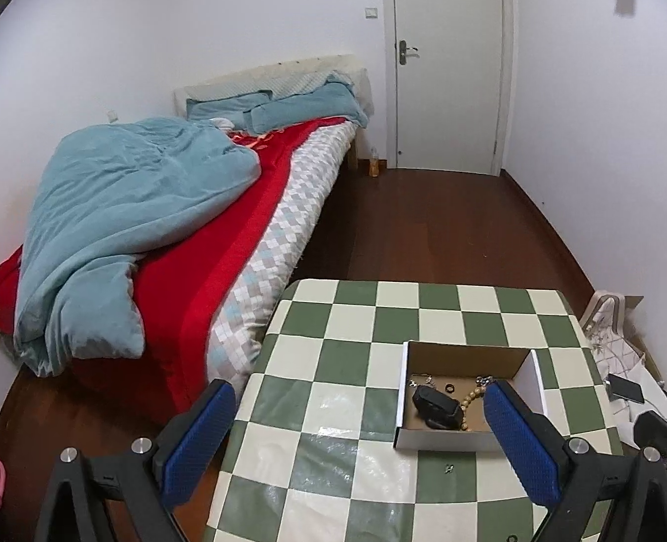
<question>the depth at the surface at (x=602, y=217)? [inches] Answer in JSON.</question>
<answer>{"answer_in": 34.7}</answer>
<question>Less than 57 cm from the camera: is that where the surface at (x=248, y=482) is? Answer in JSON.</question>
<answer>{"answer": true}</answer>
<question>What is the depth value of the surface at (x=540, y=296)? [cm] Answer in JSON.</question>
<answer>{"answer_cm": 48.5}</answer>
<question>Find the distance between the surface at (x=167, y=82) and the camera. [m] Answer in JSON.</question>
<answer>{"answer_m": 1.919}</answer>
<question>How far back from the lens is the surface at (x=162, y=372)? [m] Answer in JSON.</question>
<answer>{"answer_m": 0.469}</answer>
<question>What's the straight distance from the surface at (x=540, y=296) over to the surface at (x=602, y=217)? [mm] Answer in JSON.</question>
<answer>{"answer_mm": 873}</answer>
